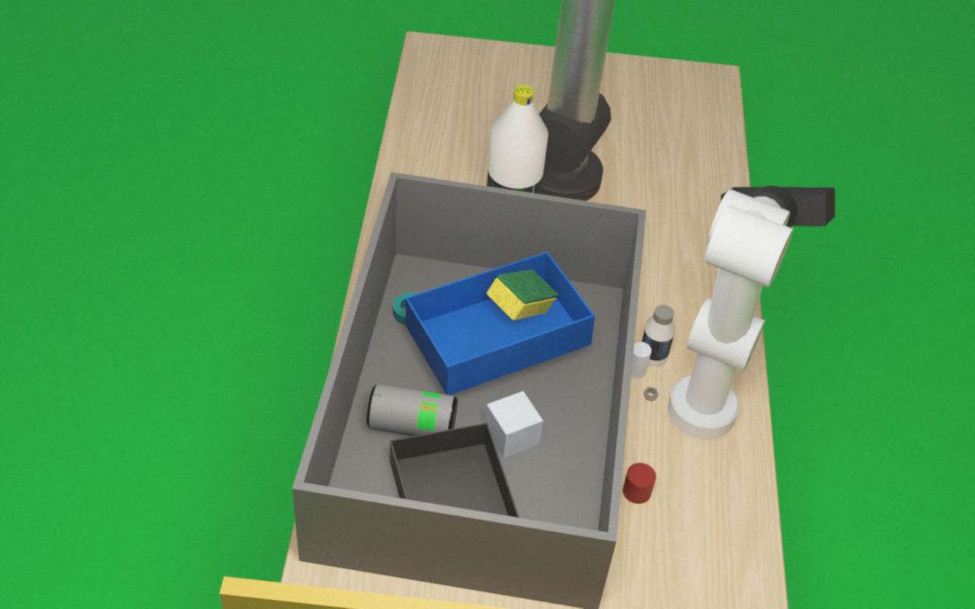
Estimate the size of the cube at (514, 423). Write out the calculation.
Physical size: about 7.9 cm
Edges: (505, 398), (525, 449)
Size in pixels = sqrt((525 - 505)^2 + (449 - 398)^2) = 55 px
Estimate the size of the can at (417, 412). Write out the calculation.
Physical size: about 12.5 cm
Edges: (368, 405), (455, 419)
Size in pixels = sqrt((455 - 368)^2 + (419 - 405)^2) = 88 px
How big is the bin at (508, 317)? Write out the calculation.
Physical size: about 25.4 cm
Edges: (420, 349), (577, 293)
Size in pixels = sqrt((577 - 420)^2 + (349 - 293)^2) = 167 px
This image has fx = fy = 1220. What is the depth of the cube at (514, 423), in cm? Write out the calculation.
Depth = focal length * physical size / size in pixels = 1220 * 7.9 / 55 = 175.2 cm
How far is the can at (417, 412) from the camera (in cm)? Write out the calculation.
Depth = focal length * physical size / size in pixels = 1220 * 12.5 / 88 = 173.3 cm
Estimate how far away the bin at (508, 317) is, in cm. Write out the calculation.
Depth = focal length * physical size / size in pixels = 1220 * 25.4 / 167 = 185.6 cm
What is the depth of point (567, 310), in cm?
187.9
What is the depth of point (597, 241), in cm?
193.1
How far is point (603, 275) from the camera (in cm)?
198.4
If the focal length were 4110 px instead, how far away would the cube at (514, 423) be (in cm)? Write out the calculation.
Depth = focal length * physical size / size in pixels = 4110 * 7.9 / 55 = 590.3 cm
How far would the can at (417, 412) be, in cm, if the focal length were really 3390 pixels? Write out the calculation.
Depth = focal length * physical size / size in pixels = 3390 * 12.5 / 88 = 481.5 cm
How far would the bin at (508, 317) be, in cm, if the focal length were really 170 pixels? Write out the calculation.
Depth = focal length * physical size / size in pixels = 170 * 25.4 / 167 = 25.9 cm
